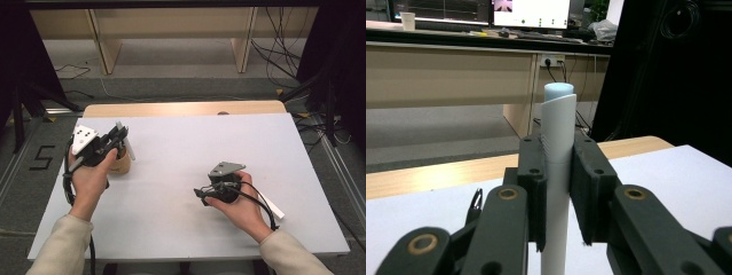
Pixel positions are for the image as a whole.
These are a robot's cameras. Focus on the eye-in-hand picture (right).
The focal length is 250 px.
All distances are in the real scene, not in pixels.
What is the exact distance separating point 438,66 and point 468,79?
18.9cm

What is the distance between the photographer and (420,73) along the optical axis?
140.4 cm

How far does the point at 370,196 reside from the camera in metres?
0.363

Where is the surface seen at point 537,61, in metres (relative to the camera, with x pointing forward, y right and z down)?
(1.632, -0.082, -0.503)

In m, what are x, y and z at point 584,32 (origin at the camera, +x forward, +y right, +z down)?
(1.986, 0.283, -0.834)

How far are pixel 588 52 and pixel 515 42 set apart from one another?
41.6cm

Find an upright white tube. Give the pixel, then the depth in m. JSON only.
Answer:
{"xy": [557, 172], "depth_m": 0.100}

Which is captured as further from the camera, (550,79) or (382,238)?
(550,79)

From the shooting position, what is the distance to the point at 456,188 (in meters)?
0.383

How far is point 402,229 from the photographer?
0.980 ft

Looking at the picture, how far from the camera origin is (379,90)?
135.8cm

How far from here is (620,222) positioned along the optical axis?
69 mm

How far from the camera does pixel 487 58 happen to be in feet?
4.990

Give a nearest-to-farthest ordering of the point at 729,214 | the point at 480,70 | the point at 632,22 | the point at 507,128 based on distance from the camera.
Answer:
1. the point at 729,214
2. the point at 632,22
3. the point at 480,70
4. the point at 507,128

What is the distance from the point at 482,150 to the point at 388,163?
599mm

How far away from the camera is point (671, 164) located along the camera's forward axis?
54.9cm

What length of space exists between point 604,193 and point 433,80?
1.591 metres

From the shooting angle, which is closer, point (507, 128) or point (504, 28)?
point (504, 28)
